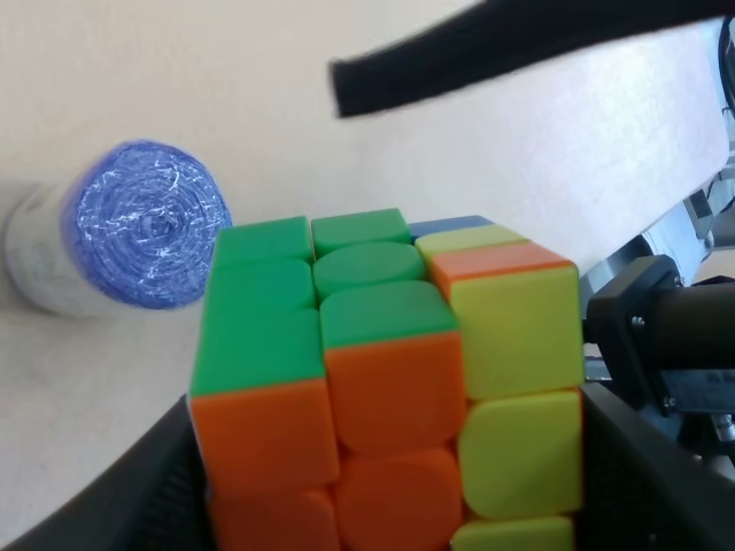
pixel (x=175, y=393) depth estimate: 386 millimeters
pixel (x=46, y=504) or the puzzle cube near (x=378, y=378) farther away: Pixel (x=46, y=504)
the puzzle cube near (x=378, y=378) / pixel (x=46, y=504) distance: 308 millimeters
camera-to-pixel (x=343, y=362) distance: 95 millimeters
camera range to pixel (x=161, y=234): 263 millimeters
sensor-to-pixel (x=574, y=301) distance: 103 millimeters
farther from camera (pixel (x=17, y=498) vs pixel (x=225, y=260)): Pixel (x=17, y=498)
